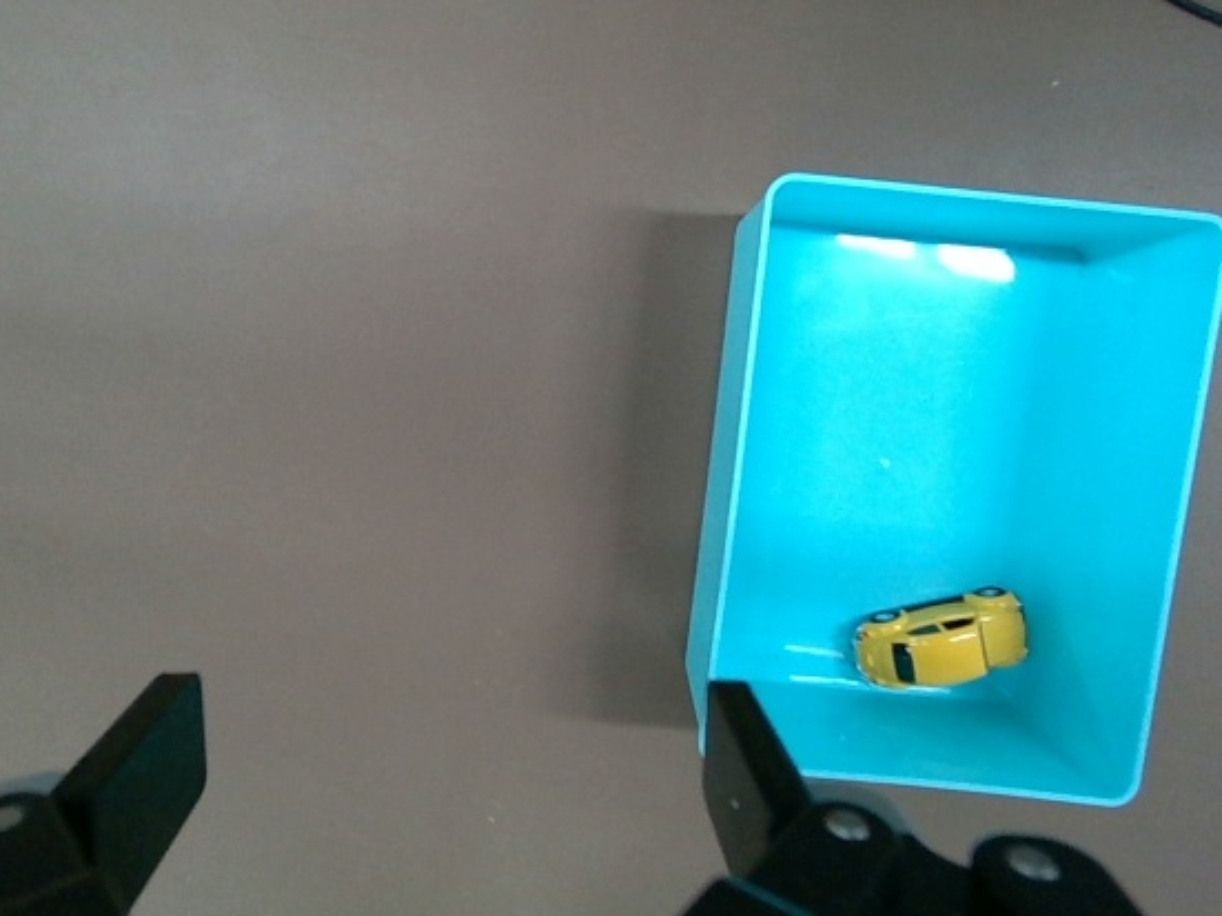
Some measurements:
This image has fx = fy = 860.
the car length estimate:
4.2 inches
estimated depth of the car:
20.5 inches
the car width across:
1.9 inches
